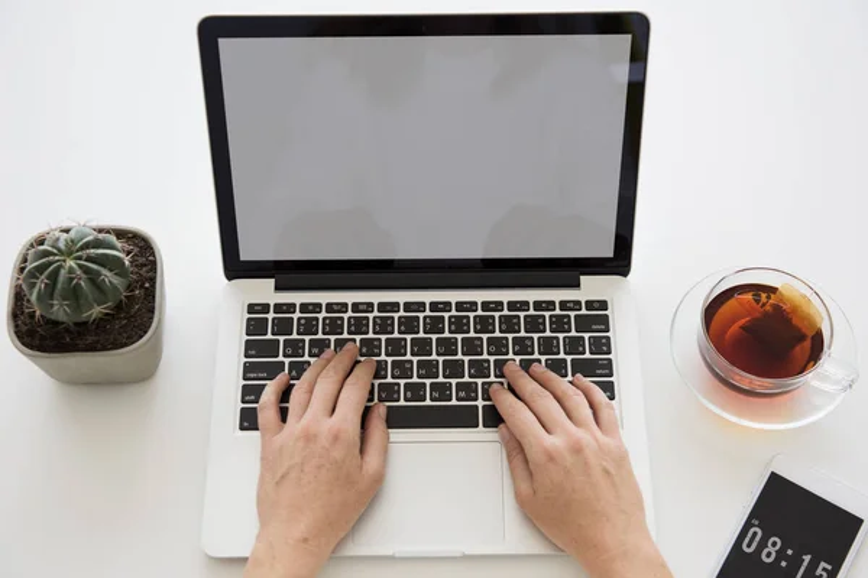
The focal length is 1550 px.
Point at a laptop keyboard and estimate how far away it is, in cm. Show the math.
Pixel: (427, 351)
Edge pixels: (245, 354), (609, 348)
Size in the image = sqrt((609 - 245)**2 + (354 - 348)**2) = 364 px
Actual size ~ 26.8 cm
Distance = focal length * actual size / size in the image = 1550 * 26.8 / 364 = 114.1 cm
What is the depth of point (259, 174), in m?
1.113
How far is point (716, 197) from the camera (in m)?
1.234
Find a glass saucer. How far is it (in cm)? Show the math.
Pixel: (741, 399)
Edge pixels: (670, 340), (841, 400)
Size in the image = sqrt((841 - 670)**2 + (400 - 340)**2) = 181 px
Actual size ~ 13.4 cm
Distance = focal length * actual size / size in the image = 1550 * 13.4 / 181 = 114.8 cm
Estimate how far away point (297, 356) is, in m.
1.139
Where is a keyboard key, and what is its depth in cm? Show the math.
Pixel: (433, 416)
Edge pixels: (386, 418), (478, 416)
Size in the image = sqrt((478 - 386)**2 + (418 - 416)**2) = 92 px
Actual size ~ 6.6 cm
Distance = focal length * actual size / size in the image = 1550 * 6.6 / 92 = 111.2 cm
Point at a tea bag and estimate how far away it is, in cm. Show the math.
Pixel: (784, 321)
Edge pixels: (757, 341), (810, 301)
Size in the image = sqrt((810 - 757)**2 + (341 - 301)**2) = 66 px
Actual size ~ 4.9 cm
Distance = focal length * actual size / size in the image = 1550 * 4.9 / 66 = 115.1 cm
